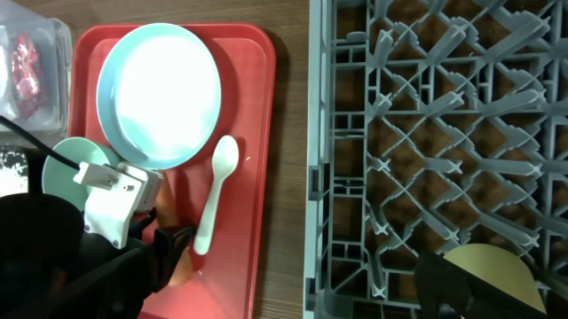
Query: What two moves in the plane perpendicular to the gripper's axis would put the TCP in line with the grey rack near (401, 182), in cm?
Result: The gripper should go 13 cm to the right and 8 cm down.
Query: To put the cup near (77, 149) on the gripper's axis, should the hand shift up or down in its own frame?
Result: For pointing at the cup near (77, 149), the required vertical shift in the gripper's frame is down.
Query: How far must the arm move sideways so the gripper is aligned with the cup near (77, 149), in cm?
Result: I'd say 28 cm to the left.
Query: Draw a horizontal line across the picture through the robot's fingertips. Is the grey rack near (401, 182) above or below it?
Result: The grey rack near (401, 182) appears above the robot's fingertips in the picture.
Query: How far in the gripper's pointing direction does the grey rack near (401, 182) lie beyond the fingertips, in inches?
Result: About 8 in along the axis.
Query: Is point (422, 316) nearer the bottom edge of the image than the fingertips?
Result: Yes.
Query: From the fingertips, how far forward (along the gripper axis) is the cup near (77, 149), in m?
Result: It's 0.28 m.
